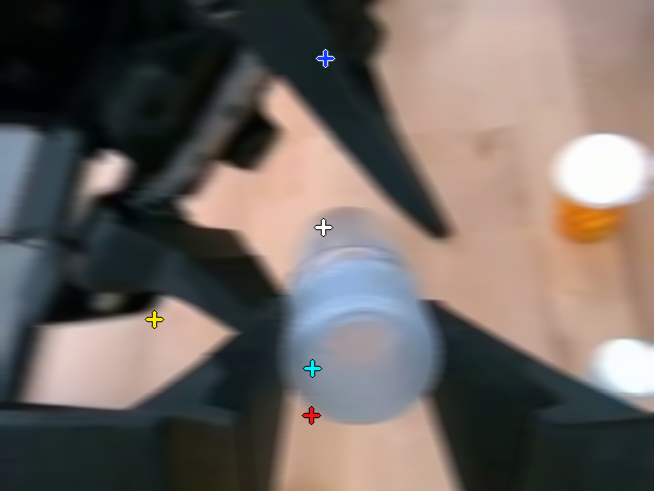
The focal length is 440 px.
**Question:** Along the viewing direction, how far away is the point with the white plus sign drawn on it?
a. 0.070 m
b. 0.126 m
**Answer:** b

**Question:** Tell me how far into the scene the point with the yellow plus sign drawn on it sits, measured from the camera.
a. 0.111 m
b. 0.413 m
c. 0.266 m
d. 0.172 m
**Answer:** b

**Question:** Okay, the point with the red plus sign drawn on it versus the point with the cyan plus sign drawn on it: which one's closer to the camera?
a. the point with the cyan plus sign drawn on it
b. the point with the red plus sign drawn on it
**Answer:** a

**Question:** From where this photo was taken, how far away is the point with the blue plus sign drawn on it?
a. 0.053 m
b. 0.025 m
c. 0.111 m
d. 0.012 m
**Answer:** c

